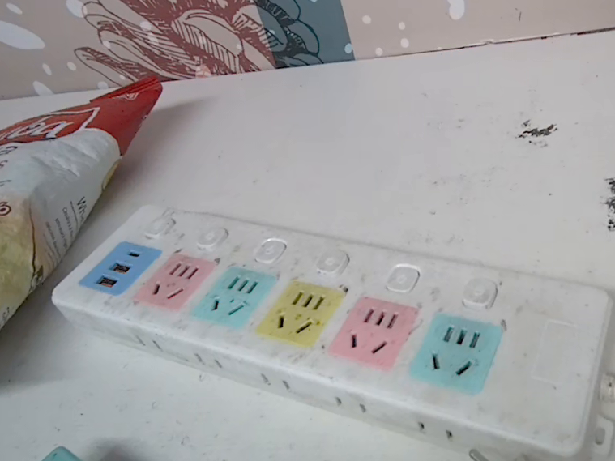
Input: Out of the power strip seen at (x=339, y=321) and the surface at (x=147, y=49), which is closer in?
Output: the power strip seen at (x=339, y=321)
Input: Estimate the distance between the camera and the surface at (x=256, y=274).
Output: 0.315 metres
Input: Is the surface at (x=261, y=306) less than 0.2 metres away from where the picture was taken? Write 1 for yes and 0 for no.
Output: 0
